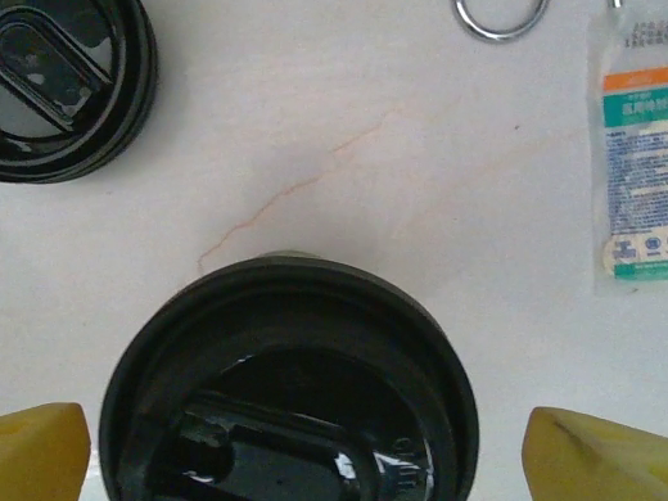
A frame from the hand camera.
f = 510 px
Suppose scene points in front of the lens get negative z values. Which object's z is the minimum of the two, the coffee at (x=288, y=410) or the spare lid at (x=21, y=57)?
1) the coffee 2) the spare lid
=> 2
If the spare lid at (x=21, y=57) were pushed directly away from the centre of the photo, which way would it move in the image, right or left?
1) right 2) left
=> 2
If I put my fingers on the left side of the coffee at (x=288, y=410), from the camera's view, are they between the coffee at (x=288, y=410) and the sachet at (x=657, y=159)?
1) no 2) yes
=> 1
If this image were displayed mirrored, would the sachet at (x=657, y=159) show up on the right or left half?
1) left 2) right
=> 1
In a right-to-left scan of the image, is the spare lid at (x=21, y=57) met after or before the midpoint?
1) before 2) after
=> 2
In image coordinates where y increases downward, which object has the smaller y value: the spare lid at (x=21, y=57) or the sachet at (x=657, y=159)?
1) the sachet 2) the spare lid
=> 2
